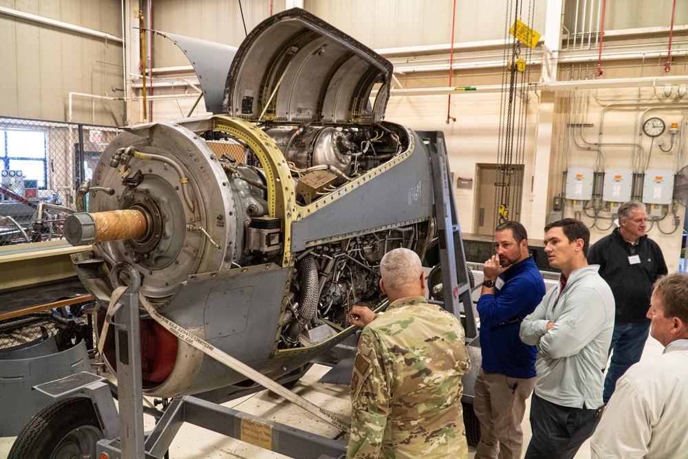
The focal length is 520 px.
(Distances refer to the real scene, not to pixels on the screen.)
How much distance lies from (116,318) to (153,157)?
2.88 feet

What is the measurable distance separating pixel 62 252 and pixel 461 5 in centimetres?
793

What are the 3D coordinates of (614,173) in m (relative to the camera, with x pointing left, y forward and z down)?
(-4.47, 8.67, -0.92)

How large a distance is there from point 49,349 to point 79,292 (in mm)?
847

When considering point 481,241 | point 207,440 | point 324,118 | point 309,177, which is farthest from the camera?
point 481,241

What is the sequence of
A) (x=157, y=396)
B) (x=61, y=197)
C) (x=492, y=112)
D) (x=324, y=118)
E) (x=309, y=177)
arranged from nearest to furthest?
1. (x=157, y=396)
2. (x=309, y=177)
3. (x=324, y=118)
4. (x=492, y=112)
5. (x=61, y=197)

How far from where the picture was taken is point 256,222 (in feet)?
9.41

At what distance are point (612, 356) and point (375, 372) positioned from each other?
340cm

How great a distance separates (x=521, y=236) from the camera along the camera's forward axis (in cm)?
320

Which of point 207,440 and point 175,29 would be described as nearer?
point 207,440

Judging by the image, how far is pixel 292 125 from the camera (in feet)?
15.1

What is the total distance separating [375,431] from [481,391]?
66.8 inches

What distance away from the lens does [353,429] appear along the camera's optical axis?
6.76 ft

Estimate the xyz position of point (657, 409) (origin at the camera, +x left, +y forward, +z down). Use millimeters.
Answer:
(-925, 1546, 530)

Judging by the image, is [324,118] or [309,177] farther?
[324,118]

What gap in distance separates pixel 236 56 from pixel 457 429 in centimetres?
296

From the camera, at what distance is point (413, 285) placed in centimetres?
222

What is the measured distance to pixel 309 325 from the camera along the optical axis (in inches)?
138

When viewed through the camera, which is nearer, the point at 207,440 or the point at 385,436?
the point at 385,436

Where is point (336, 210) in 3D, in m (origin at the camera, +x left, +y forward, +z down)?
(0.05, 3.35, -0.12)

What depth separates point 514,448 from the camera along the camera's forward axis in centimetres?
329

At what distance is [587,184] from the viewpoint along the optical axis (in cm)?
889

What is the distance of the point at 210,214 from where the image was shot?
2746 mm
